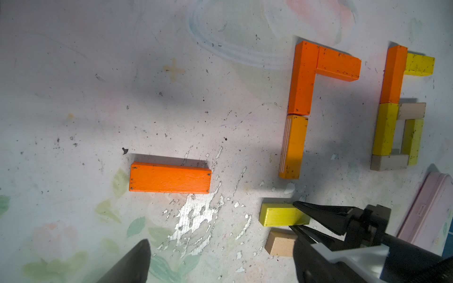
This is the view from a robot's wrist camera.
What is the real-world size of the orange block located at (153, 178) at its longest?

3.4 inches or so.

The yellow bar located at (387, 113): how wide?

My estimate is 1.3 inches.

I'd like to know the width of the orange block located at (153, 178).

1.2 inches

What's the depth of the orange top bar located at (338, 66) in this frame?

9.2 inches or so.

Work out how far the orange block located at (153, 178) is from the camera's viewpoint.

Looks like 6.9 inches.

